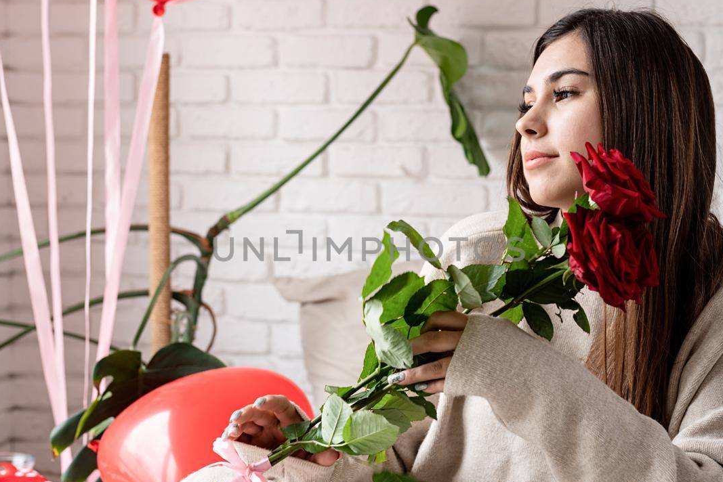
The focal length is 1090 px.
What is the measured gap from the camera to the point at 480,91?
2.50 m

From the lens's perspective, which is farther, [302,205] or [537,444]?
[302,205]

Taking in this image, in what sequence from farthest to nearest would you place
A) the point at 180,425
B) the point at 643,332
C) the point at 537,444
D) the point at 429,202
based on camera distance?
the point at 429,202
the point at 180,425
the point at 643,332
the point at 537,444

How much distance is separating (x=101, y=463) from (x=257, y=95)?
3.83 ft

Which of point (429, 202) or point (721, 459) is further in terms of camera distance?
point (429, 202)

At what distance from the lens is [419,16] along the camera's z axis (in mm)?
2380

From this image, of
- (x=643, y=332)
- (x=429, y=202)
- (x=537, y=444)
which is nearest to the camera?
(x=537, y=444)

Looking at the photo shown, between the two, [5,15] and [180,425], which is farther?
[5,15]

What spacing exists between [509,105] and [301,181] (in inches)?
21.4

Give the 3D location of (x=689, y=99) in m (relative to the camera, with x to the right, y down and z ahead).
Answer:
(0.43, -0.19, 1.45)

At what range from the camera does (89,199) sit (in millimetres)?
1918

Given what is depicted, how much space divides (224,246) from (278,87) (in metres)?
0.42

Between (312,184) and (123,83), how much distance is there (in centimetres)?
57

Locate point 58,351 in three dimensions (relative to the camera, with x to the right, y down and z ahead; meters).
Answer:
(-0.58, 0.21, 2.09)

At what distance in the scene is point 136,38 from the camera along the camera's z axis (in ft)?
9.14

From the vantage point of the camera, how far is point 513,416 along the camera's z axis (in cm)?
114

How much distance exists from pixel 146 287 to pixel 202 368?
915 mm

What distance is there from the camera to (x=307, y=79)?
264 cm

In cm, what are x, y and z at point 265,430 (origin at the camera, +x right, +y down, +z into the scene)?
(-12, 24, 136)

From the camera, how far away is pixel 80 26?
284cm

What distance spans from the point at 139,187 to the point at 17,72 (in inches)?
18.4

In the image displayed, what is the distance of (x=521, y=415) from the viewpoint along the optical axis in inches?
45.0

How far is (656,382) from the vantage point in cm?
138
